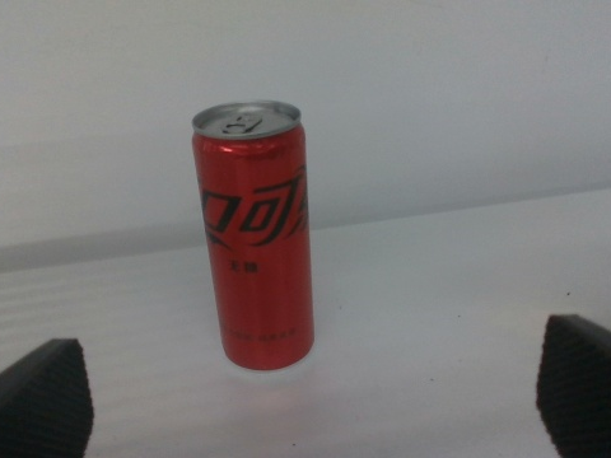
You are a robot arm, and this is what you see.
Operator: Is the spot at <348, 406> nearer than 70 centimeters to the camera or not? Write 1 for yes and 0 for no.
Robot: 1
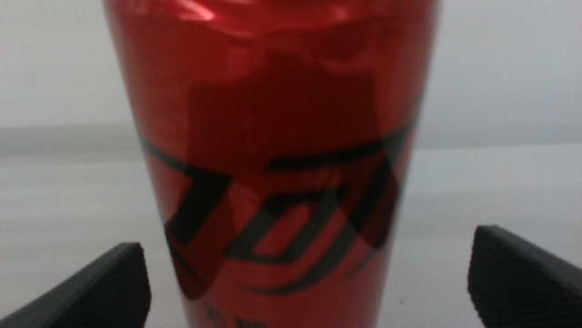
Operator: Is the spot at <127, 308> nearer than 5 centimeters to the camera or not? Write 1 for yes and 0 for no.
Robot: 0
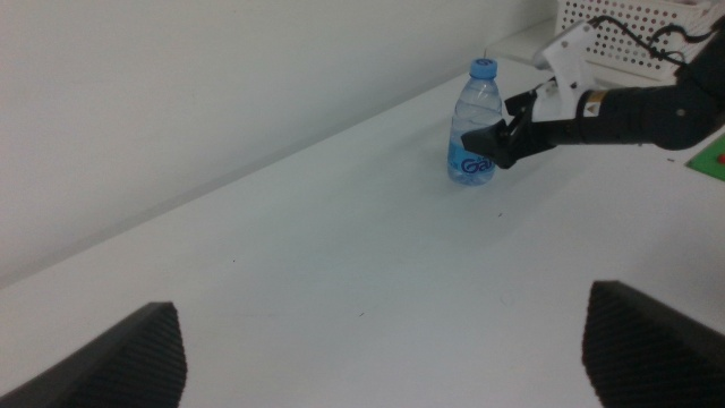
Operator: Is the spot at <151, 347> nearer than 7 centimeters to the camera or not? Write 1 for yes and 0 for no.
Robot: 0
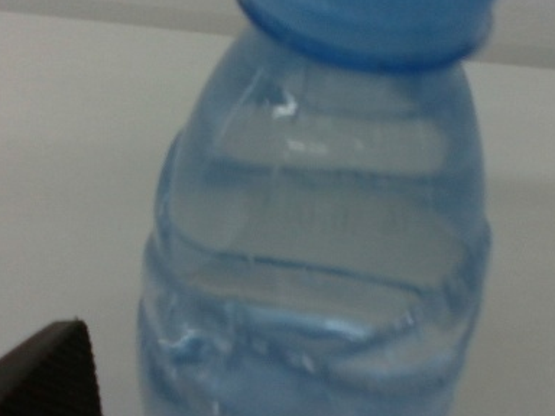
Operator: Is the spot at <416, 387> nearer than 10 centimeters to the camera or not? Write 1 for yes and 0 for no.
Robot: 0
